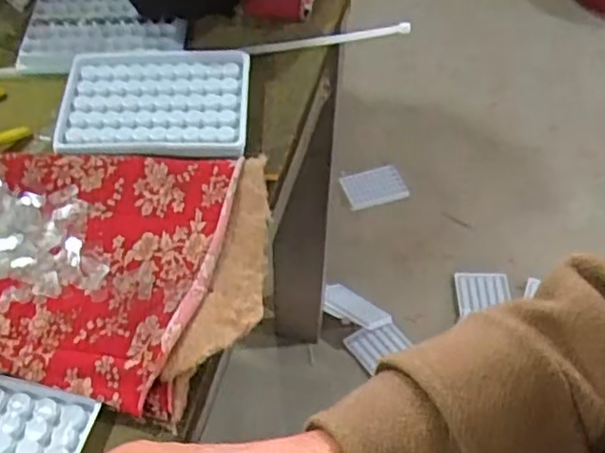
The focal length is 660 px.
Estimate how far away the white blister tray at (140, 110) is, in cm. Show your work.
Edge pixels: (60, 104), (248, 103)
True size: about 13.1 cm
Apparent size = sqrt((248 - 60)^2 + (104 - 103)^2) = 188 px
Depth = focal length * true size / apparent size = 660 * 13.1 / 188 = 46.0 cm
